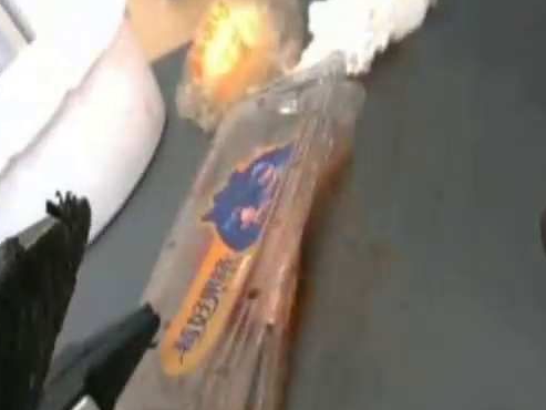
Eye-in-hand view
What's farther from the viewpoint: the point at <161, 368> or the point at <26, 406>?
point at <161, 368>
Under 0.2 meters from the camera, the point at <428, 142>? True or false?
false
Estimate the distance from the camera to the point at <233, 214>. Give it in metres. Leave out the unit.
0.297
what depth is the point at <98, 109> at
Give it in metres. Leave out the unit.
0.425
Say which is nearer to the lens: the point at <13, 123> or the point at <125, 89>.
point at <125, 89>
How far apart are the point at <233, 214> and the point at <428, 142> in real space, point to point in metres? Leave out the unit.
0.113
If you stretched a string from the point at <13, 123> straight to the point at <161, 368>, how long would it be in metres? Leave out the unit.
0.393
